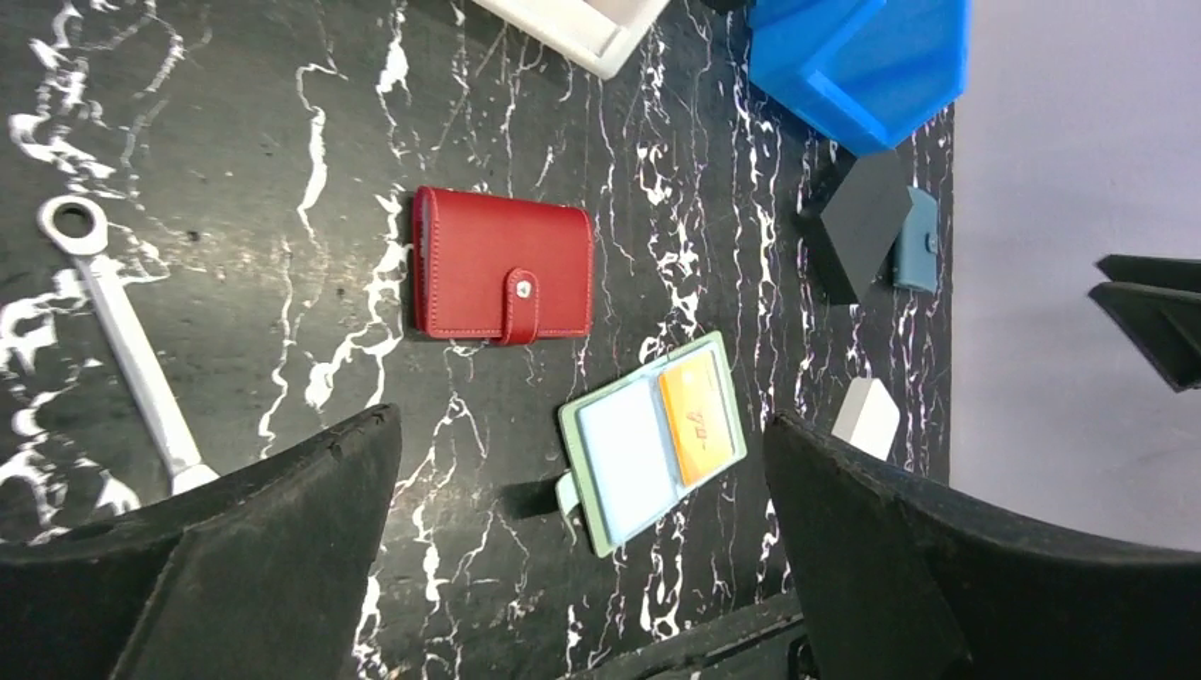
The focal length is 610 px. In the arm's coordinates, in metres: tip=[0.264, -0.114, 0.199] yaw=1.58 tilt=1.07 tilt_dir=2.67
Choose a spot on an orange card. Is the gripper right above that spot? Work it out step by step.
Orange card: at (690, 388)
Where the gripper would land: (332, 387)
Error right in the image ≈ 0.242 m
Error up in the image ≈ -0.008 m
Image right, in the arm's axes = (cos(yaw), sin(yaw)) = (cos(1.58), sin(1.58)) = (-0.009, 1.000)
Image up, in the arm's axes = (-sin(yaw), cos(yaw)) = (-1.000, -0.009)
Move = error right × image right + error up × image up = 0.242 × (-0.009, 1.000) + (-0.008) × (-1.000, -0.009) = (0.006, 0.242) m
New position = tip + move = (0.264, -0.114) + (0.006, 0.242) = (0.270, 0.128) m
Distance to move = √(0.006² + 0.242²) = 0.242 m
Lined up (within 0.02 m)? 0.242 ≥ 0.02, so no
